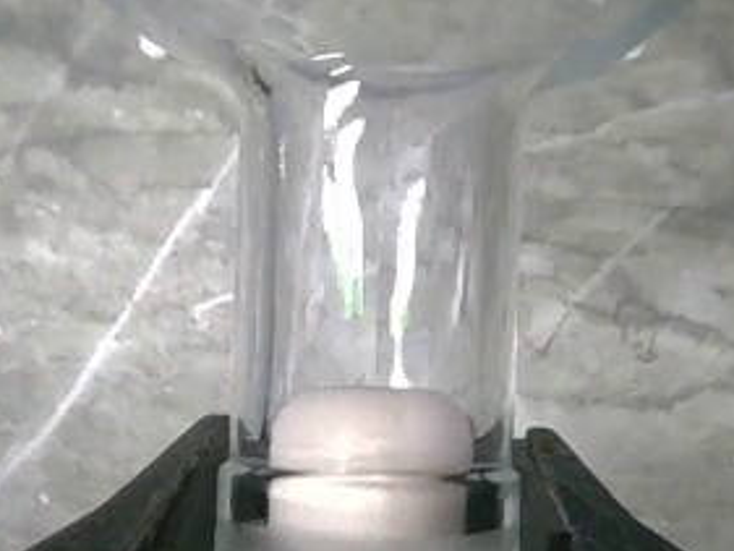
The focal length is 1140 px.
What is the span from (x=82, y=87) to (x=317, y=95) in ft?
0.438

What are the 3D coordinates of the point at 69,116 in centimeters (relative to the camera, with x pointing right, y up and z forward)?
(-6.4, 3.4, 25.0)

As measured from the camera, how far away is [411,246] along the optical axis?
0.410 feet

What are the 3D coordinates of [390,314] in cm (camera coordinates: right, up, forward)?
(0.3, -0.4, 12.4)

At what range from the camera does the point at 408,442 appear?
116 mm

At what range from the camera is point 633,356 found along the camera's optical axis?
229 mm

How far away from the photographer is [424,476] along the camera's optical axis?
0.116 metres

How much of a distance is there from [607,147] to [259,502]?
0.127m

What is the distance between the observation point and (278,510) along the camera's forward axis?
117 mm

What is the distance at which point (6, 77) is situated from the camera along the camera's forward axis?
0.252 metres

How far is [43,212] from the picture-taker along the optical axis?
0.258 meters

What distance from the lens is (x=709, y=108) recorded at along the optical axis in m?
0.213

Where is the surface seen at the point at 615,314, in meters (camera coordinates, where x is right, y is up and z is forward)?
(0.051, -0.008, 0.228)

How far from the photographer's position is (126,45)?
0.795 feet

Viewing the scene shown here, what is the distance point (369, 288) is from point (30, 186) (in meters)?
0.154

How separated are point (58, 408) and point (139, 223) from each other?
0.052m
